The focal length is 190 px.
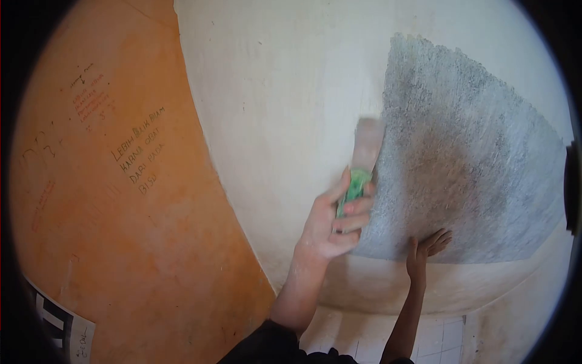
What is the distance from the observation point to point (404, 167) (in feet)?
0.92

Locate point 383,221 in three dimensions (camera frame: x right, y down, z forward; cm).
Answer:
(20.3, 7.7, 38.6)

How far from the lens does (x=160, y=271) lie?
0.881 feet

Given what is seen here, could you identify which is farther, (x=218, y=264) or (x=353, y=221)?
(x=218, y=264)

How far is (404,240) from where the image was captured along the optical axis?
16.27 inches

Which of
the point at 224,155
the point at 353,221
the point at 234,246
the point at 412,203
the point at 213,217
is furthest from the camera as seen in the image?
the point at 234,246

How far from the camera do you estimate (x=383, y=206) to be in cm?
35.4

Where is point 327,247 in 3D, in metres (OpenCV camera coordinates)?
(0.047, 0.083, 0.248)

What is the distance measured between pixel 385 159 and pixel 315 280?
231mm

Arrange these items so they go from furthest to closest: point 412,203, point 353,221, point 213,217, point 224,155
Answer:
1. point 213,217
2. point 224,155
3. point 412,203
4. point 353,221

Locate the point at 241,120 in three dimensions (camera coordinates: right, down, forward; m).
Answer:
(-0.094, -0.121, 0.308)

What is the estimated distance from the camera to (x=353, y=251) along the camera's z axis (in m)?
0.51

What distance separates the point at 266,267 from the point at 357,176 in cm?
71.9

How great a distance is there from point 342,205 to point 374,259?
380mm

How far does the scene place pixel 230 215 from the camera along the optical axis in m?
0.51

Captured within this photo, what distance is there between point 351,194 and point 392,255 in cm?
37.0

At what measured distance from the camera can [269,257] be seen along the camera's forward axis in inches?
28.27

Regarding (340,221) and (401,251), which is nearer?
(340,221)

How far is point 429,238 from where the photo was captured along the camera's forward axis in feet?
1.21

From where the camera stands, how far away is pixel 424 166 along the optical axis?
26.4 cm

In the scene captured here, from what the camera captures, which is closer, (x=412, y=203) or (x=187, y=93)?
(x=187, y=93)

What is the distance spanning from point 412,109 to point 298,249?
0.27 metres

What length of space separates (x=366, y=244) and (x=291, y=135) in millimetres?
353
